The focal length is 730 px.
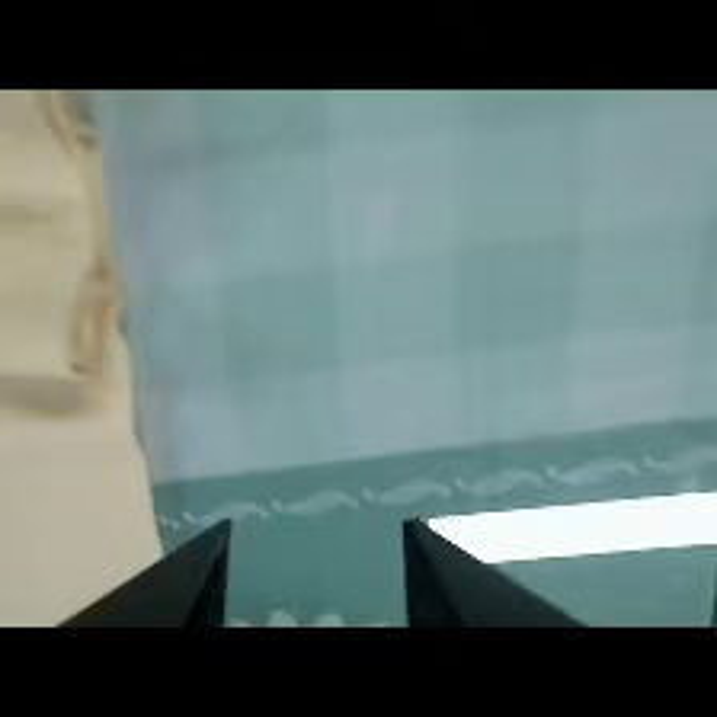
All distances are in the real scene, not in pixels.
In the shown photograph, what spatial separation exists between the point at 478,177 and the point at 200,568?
162 mm

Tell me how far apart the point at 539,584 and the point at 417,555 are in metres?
0.162

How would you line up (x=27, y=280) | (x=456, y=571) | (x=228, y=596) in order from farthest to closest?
1. (x=228, y=596)
2. (x=27, y=280)
3. (x=456, y=571)

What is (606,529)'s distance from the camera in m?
0.306

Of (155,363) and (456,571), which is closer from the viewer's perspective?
(456,571)

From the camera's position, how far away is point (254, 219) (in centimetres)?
24.7

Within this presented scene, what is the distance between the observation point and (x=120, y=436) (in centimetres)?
27.9

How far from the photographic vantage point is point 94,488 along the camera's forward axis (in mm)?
288

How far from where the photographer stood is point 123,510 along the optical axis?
0.292m

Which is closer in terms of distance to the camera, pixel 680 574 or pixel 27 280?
pixel 27 280

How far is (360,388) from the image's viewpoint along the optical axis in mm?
271

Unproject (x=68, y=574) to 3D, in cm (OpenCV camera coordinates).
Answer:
(-10.0, 7.3, 30.5)

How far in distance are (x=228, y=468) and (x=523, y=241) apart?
5.40 inches

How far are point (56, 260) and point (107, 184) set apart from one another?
32 millimetres

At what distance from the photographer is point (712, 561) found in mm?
314

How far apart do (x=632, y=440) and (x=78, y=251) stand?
219 millimetres

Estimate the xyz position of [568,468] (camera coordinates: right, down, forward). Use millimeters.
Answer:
(103, 28, 293)

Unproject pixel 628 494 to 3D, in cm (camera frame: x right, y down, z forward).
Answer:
(13.0, 3.9, 29.9)

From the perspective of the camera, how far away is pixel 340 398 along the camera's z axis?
27.3 cm

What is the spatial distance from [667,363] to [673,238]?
1.86 inches

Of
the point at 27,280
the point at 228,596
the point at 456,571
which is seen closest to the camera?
the point at 456,571

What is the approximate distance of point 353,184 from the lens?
0.245 meters

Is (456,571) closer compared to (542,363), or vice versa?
(456,571)
